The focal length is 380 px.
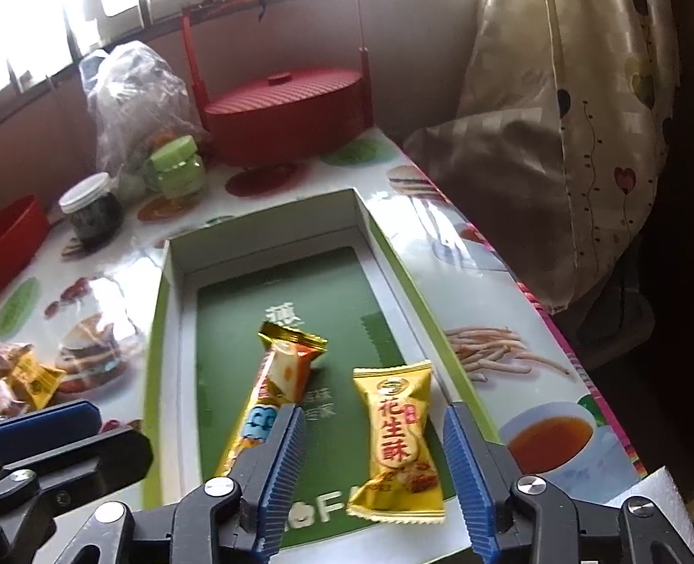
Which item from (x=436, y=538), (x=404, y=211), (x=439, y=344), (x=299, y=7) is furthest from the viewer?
(x=299, y=7)

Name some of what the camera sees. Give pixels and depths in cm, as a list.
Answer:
- red lidded basket (283,110): 39.1 cm
- shallow green box (159,327): 21.0 cm
- long gold snack bar (280,382): 17.7 cm
- yellow peanut candy packet (400,438): 14.7 cm

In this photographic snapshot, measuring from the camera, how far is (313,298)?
246 mm

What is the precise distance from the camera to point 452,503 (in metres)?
0.139

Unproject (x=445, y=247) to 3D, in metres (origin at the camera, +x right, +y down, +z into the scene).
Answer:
(0.071, -0.026, 0.270)

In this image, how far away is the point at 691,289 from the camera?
508mm

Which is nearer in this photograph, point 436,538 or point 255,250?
point 436,538

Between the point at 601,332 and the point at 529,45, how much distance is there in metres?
0.514

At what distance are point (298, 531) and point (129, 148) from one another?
0.470 meters

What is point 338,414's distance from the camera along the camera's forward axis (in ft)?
0.594

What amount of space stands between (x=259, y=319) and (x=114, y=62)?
42.2 cm

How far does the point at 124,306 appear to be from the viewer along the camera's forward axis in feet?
0.905

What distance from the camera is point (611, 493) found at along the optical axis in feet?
0.408

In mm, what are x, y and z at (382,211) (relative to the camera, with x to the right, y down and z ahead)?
(29, -60, 316)

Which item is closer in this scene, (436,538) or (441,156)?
(436,538)

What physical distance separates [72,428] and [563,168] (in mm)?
604

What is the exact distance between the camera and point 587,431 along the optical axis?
0.150 meters

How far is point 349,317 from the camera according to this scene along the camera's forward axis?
23.0 cm
